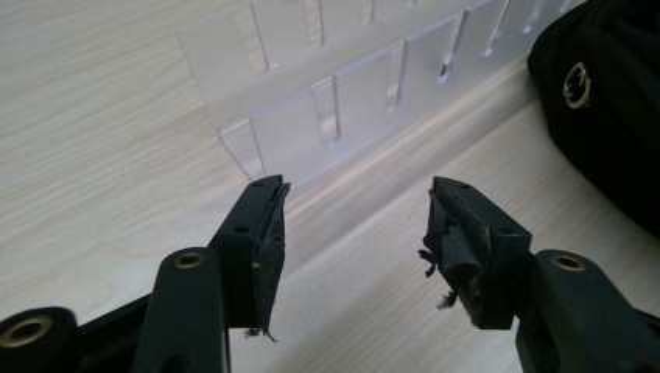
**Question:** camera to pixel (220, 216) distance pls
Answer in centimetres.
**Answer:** Maybe 17.5 cm.

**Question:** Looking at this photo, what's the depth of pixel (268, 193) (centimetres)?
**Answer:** Depth: 9.3 cm.

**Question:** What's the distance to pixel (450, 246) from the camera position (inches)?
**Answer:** It's 3.6 in away.

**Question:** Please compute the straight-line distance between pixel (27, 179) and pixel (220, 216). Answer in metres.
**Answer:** Roughly 0.117 m.

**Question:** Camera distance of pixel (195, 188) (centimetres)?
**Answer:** Roughly 18.5 cm.

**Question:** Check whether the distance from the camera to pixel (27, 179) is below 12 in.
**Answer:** yes

